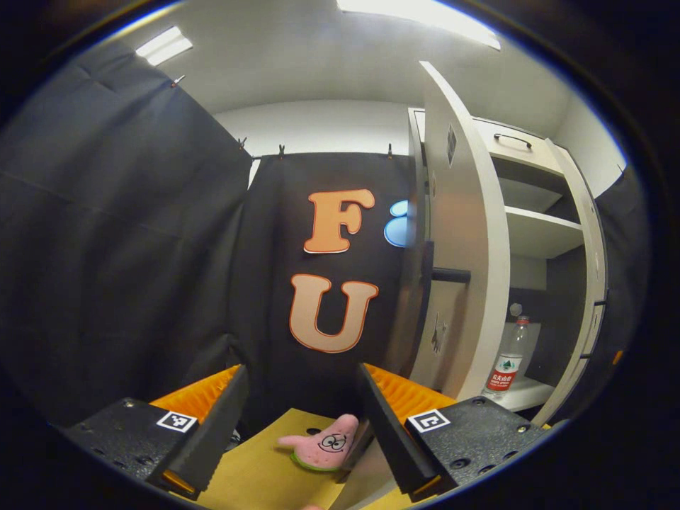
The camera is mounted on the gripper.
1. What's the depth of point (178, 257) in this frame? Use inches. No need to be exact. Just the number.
22
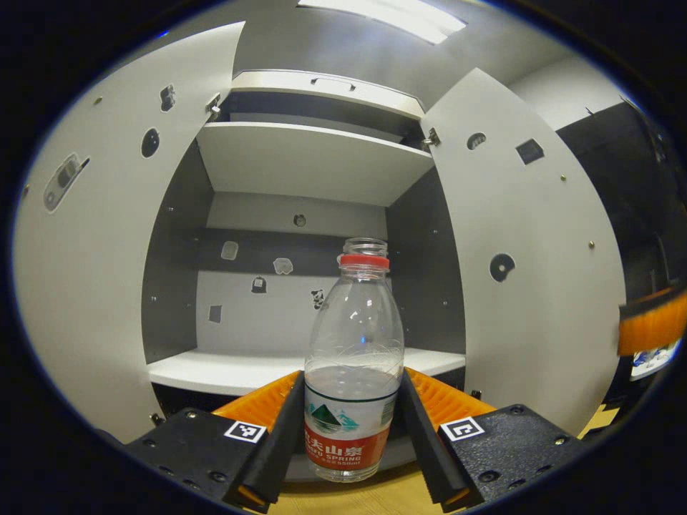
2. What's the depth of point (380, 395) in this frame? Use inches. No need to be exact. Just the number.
4
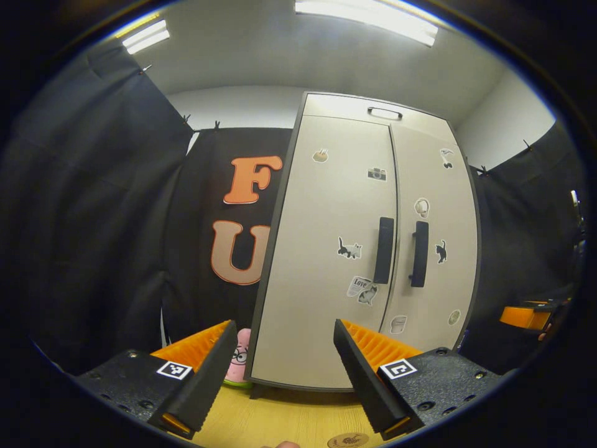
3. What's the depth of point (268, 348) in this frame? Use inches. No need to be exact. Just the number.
13
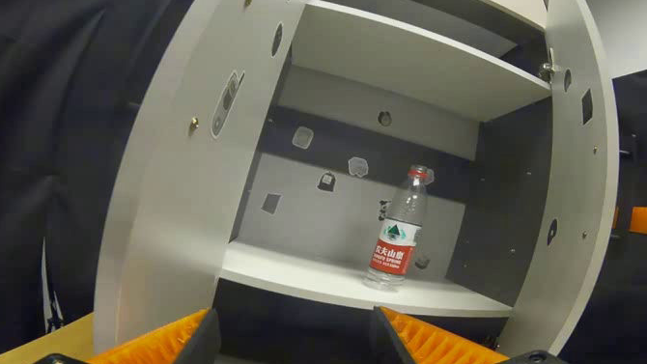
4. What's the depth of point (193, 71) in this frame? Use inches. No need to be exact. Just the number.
5
